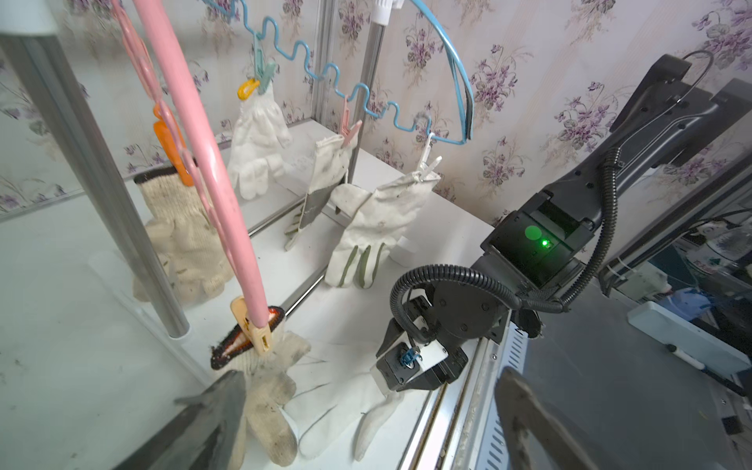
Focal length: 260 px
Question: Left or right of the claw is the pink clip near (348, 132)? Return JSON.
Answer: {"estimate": "left"}

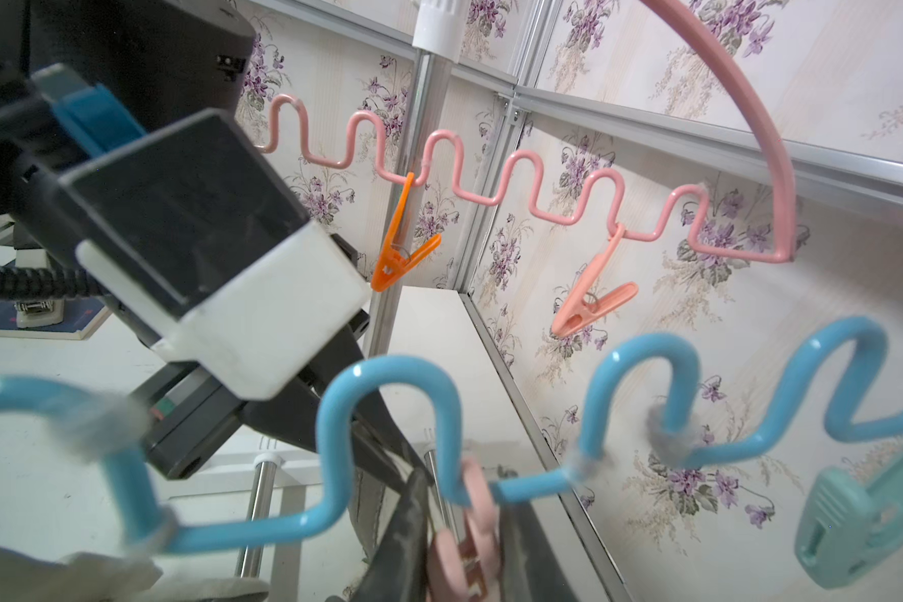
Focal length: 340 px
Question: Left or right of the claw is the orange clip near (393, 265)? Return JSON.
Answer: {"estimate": "left"}

